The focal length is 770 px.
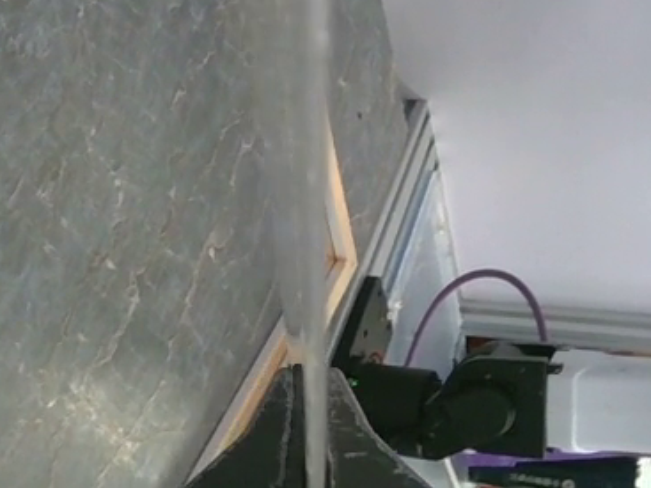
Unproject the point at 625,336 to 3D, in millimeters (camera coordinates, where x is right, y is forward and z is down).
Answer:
(327, 835, 101)

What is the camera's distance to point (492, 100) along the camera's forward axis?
2.314 feet

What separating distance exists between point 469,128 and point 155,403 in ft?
1.576

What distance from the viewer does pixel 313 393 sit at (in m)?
0.121

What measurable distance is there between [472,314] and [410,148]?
267 mm

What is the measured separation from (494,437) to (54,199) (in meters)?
0.313

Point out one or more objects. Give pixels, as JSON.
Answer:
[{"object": "clear sheet", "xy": [311, 119]}]

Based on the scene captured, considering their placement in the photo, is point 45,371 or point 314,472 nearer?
point 314,472

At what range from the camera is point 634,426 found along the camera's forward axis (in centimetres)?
45.3

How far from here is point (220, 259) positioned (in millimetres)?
391

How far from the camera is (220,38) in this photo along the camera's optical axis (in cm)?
38.2

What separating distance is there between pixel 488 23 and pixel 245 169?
335 millimetres

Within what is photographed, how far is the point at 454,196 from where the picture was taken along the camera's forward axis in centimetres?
79.7

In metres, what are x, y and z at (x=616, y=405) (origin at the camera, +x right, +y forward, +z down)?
(0.175, 0.457, 0.097)

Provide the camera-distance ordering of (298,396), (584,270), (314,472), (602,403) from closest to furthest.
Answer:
(314,472) → (298,396) → (602,403) → (584,270)

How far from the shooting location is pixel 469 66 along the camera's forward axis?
68.8 centimetres

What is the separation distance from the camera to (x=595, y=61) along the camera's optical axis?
650 millimetres

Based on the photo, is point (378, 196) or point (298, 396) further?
point (378, 196)
